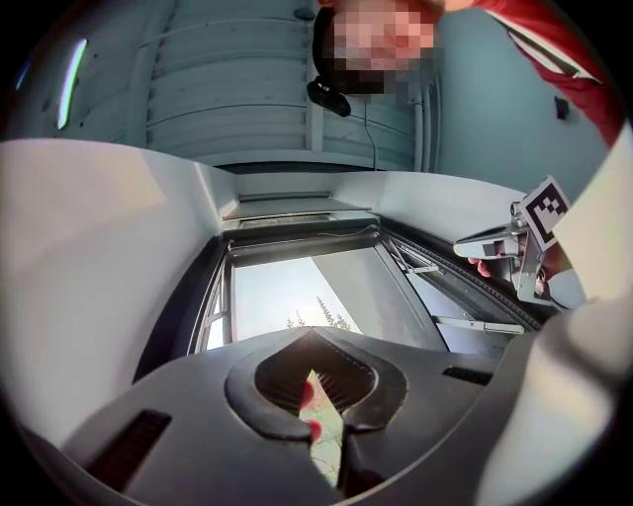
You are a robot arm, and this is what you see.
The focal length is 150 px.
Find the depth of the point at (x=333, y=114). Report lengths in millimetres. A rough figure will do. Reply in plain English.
It's roughly 1203 millimeters from the lens.
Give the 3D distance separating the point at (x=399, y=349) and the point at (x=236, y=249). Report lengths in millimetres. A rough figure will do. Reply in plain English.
~548 millimeters
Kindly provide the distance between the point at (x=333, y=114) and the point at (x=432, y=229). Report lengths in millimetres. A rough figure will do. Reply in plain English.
~1534 millimeters
